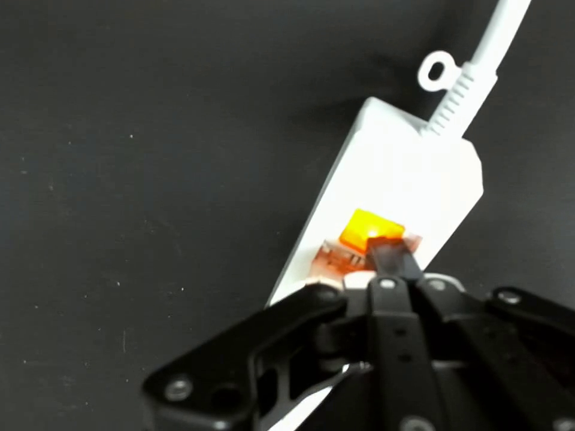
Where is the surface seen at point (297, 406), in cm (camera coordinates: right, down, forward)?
(0.3, 4.8, 11.1)

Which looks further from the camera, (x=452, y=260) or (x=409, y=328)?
(x=452, y=260)

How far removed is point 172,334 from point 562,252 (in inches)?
9.47

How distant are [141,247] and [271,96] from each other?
0.13 m

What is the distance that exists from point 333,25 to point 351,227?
7.8 centimetres

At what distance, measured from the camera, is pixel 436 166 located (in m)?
0.15

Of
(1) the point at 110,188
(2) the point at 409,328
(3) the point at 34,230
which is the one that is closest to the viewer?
(2) the point at 409,328

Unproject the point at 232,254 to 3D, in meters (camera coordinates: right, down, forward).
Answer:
(-0.031, 0.022, 0.250)

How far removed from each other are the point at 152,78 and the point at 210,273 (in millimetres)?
114

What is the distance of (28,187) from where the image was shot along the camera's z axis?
0.26m

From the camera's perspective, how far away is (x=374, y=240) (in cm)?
16.2

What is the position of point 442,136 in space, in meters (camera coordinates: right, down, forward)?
(0.052, -0.027, 0.146)

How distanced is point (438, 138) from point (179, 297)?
0.643ft

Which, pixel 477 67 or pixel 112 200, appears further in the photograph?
pixel 112 200

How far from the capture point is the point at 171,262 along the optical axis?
0.27 meters

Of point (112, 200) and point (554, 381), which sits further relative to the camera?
point (112, 200)

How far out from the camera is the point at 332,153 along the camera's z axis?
0.20 meters

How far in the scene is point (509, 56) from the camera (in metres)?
0.16

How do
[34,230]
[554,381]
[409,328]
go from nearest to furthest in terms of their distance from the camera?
[554,381] < [409,328] < [34,230]

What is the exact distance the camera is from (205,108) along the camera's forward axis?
204mm

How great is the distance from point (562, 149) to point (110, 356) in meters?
0.33

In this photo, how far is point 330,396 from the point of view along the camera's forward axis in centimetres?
8.7

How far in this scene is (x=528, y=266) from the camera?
203mm
